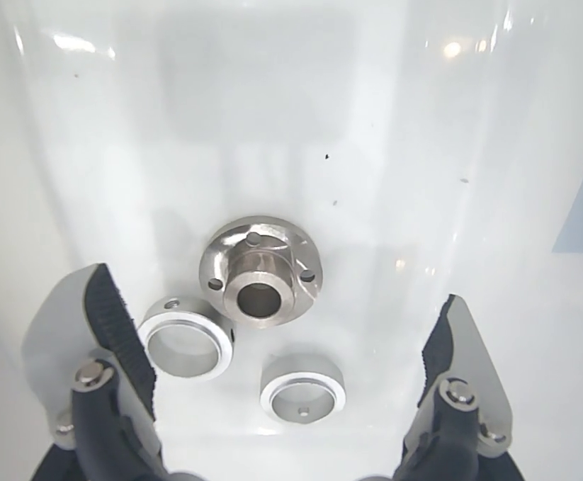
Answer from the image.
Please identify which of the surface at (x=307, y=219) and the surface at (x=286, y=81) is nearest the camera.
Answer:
the surface at (x=286, y=81)
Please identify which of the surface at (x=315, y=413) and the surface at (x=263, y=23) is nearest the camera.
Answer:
the surface at (x=263, y=23)
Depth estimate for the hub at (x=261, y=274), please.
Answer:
around 13.2 cm
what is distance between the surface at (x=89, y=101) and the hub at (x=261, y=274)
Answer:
around 9.0 cm
